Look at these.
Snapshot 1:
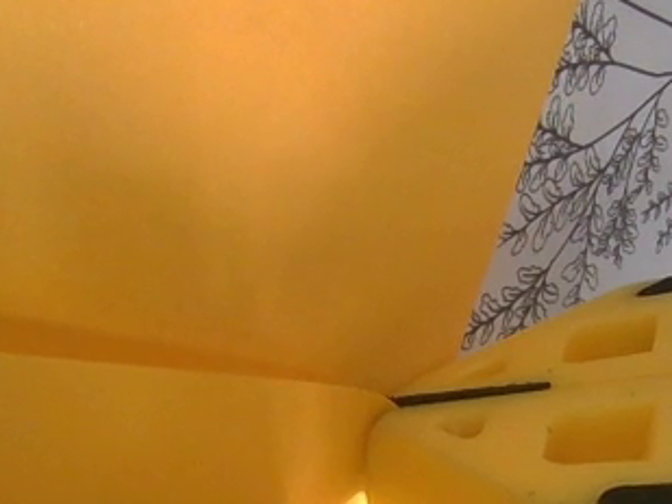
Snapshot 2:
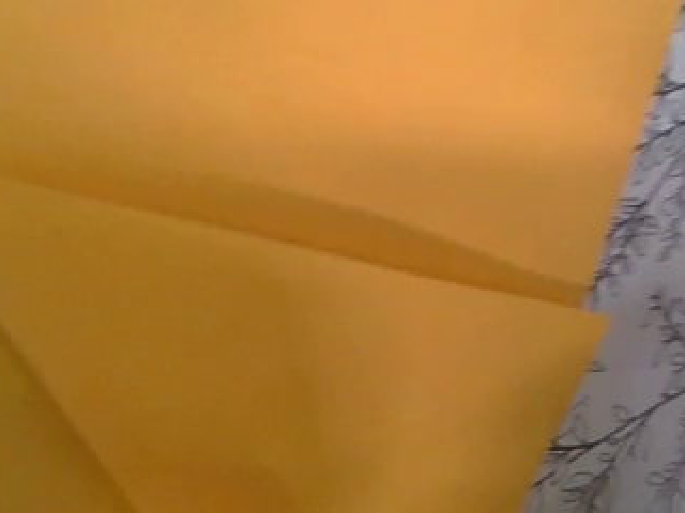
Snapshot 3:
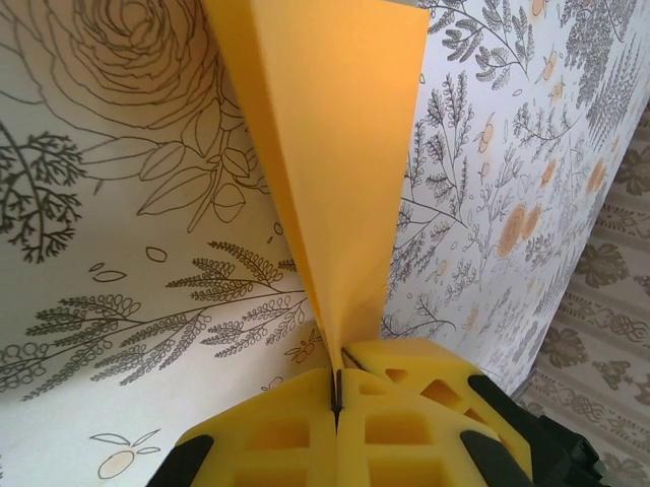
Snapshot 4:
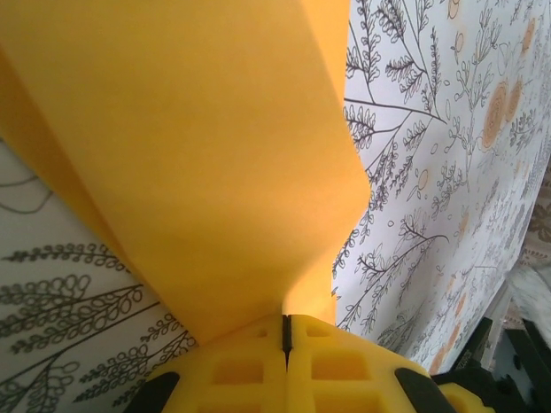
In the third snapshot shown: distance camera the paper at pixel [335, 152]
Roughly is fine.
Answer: Roughly 11 cm from the viewpoint.
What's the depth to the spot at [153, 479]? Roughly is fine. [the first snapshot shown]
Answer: Roughly 8 cm from the viewpoint.
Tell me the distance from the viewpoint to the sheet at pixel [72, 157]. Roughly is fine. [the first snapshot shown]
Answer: 7 cm or so.
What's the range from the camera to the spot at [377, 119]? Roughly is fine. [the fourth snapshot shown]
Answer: Its depth is about 10 cm.
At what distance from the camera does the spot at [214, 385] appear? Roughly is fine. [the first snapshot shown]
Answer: Close to 9 cm.
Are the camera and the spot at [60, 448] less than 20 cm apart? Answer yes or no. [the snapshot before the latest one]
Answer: yes
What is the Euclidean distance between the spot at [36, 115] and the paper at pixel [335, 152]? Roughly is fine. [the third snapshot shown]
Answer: 7 cm or so.
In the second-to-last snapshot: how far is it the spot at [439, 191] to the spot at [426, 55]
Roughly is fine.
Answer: About 6 cm.
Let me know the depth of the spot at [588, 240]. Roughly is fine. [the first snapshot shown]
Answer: I'd estimate 13 cm.
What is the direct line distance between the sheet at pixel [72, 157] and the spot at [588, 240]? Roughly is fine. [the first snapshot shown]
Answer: They're about 8 cm apart.
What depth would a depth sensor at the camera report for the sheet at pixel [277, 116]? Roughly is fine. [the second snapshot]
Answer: Estimated at 9 cm.
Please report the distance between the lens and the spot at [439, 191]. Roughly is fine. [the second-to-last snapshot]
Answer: Close to 17 cm.
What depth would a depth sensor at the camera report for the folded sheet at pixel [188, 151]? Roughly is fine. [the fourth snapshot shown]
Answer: Approximately 6 cm.
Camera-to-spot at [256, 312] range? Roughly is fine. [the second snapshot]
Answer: Approximately 9 cm.
